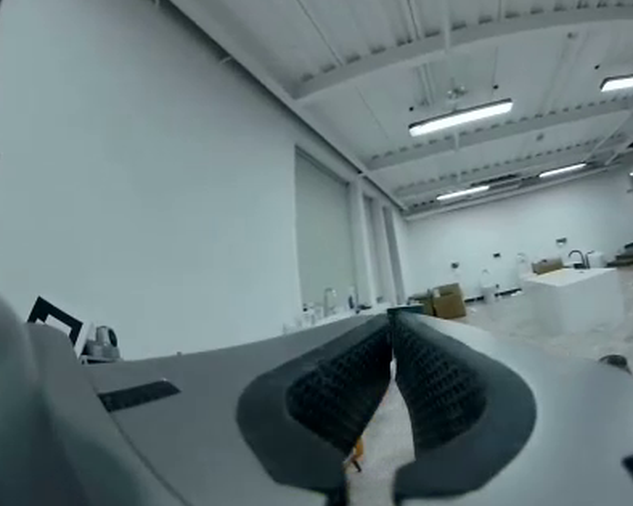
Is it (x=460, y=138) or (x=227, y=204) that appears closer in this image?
(x=227, y=204)

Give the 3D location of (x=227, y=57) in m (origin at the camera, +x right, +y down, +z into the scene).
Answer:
(-0.794, -1.411, 1.509)

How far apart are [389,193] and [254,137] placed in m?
3.370

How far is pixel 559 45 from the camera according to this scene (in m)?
0.939

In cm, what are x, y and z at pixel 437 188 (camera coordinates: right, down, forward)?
(244.2, -126.6, 434.5)

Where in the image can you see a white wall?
(150,199)

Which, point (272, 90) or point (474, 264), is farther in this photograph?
point (474, 264)

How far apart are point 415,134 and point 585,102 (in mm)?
2846

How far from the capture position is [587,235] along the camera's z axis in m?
3.132

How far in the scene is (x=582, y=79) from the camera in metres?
1.197

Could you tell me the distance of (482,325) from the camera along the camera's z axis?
338.3cm

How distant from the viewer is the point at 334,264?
312.6cm

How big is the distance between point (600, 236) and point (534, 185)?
2084 millimetres

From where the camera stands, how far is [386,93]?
6.830 ft

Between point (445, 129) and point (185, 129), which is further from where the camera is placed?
point (445, 129)

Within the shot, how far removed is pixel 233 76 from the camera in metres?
1.621

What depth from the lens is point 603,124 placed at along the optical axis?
5.945 feet

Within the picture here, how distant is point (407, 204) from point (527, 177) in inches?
109.37
